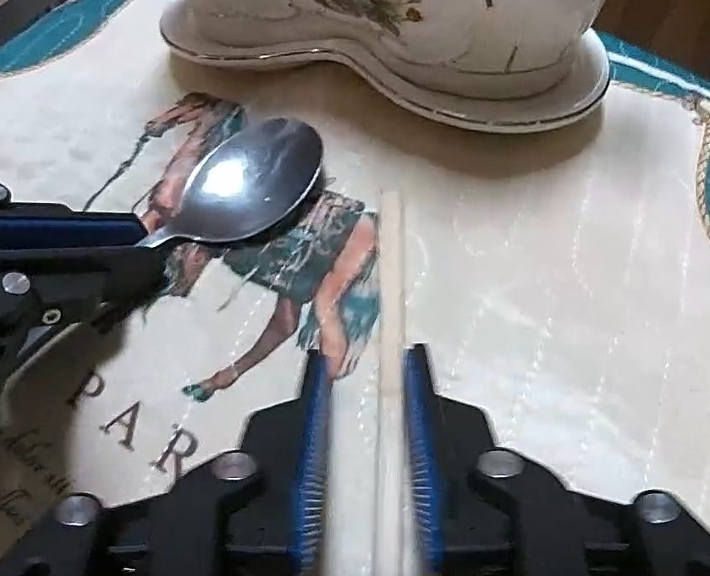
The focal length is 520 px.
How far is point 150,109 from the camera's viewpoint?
0.633 feet

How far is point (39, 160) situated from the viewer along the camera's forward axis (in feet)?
0.594

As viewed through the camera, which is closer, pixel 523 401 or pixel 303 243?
pixel 523 401

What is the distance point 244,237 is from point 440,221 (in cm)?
5.9

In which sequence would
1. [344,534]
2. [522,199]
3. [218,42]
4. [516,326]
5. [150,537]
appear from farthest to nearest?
[218,42], [522,199], [516,326], [344,534], [150,537]

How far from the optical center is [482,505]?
0.252 feet

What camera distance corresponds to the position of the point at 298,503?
3.04 inches

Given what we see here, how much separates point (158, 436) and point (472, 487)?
0.082m

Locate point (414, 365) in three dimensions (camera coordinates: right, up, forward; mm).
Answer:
(13, -18, 119)

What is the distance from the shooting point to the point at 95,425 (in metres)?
0.124

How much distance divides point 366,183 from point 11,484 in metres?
0.142

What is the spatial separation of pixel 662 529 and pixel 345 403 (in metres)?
0.081

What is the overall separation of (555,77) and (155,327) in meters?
0.147

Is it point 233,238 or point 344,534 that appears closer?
point 344,534

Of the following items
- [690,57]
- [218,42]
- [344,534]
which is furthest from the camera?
[690,57]

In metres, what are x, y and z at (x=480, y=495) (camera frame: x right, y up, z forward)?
(0.020, -0.034, 0.078)

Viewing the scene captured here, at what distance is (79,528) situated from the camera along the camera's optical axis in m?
0.065

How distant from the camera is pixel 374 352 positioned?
5.27 inches

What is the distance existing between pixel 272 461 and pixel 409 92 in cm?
12.2

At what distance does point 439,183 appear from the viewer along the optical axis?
0.163 meters

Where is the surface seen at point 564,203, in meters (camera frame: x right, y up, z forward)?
(0.067, 0.026, 0.156)

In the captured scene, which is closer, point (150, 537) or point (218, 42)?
point (150, 537)

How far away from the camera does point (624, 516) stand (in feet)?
0.230
